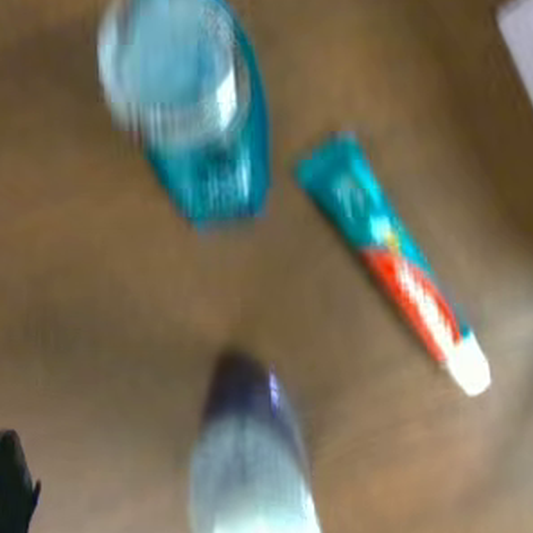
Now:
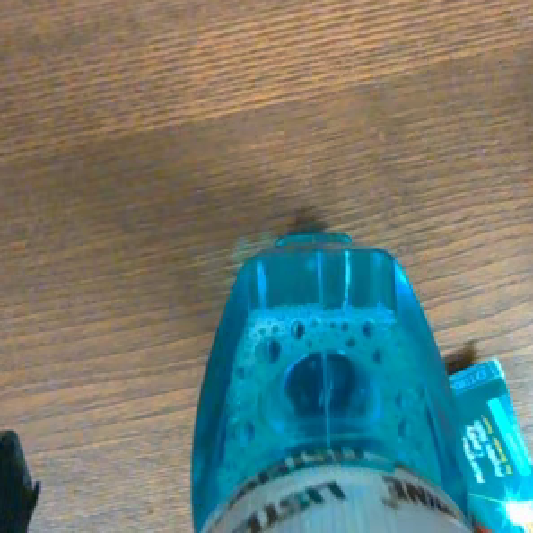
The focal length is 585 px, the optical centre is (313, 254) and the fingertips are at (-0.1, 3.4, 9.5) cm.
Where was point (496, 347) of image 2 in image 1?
[349, 123]
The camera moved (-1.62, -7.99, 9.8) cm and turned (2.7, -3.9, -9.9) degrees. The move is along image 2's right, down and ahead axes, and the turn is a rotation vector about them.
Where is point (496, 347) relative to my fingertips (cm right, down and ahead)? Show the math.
Same point in image 1: (349, 123)
Lens distortion: small
With the camera's turn undone = (349, 123) rotated by (-2.7, 3.9, 9.9) degrees = (408, 162)
Disparity in y = 162 - 347 = -185 px
Pixels from centre = 162 - 254 = -92 px
Depth = (focal length · move down - pixels from centre · move ahead) / disparity = (585 · (-7.99) - (-92) · 9.8) / (-185) = (-4674.15 - (-901.6)) / (-185) = -3772.55 / (-185) = 20.4 cm
Right of the camera = (x - centre x) · depth / focal length = (496 - 313) · 20.4 / 585 = 6.4 cm
Down from the camera = (y - centre y) · depth / focal length = (347 - 254) · 20.4 / 585 = 3.2 cm
From the fingertips = (right, down, depth) - fingertips = (6.4, 3.2, 20.4) - (-0.1, 3.4, 9.5) = (6.5, -0.2, 10.9) cm
Between the fingers? no
